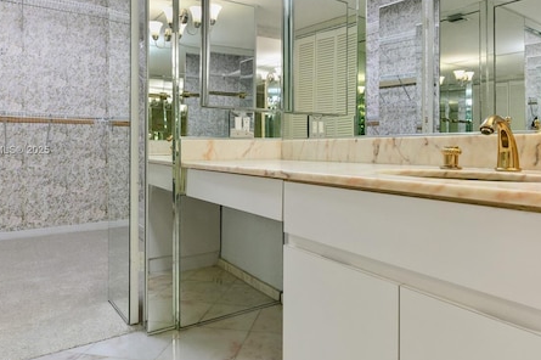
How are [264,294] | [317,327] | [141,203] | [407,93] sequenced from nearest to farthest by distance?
1. [317,327]
2. [407,93]
3. [141,203]
4. [264,294]

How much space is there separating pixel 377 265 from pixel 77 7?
4068mm

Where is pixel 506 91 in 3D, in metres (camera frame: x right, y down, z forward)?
(0.75, -0.28, 1.17)

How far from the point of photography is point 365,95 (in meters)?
1.72

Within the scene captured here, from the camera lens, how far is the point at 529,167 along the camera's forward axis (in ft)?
3.42

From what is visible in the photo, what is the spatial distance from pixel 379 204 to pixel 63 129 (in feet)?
12.3

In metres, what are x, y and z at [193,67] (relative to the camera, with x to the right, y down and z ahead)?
(-0.38, -0.56, 1.85)

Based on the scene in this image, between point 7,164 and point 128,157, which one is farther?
point 7,164

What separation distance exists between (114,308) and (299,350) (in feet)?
4.40

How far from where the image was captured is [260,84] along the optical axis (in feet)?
6.85

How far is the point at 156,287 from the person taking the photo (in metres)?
1.82

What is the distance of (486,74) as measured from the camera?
1.22 m

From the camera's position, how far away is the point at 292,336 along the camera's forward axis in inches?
43.0

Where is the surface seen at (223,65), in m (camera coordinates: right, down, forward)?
(-0.25, -0.61, 1.97)

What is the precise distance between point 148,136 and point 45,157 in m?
2.44

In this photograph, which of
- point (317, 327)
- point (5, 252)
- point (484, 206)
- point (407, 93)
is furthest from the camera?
point (5, 252)

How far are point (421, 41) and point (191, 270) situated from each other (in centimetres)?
171

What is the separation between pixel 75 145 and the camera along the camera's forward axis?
12.4ft

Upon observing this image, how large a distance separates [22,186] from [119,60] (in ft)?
7.59

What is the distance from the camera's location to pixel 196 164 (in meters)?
1.60

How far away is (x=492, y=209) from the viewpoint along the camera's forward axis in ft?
1.91

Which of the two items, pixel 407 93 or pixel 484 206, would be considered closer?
pixel 484 206

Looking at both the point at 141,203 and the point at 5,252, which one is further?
the point at 5,252
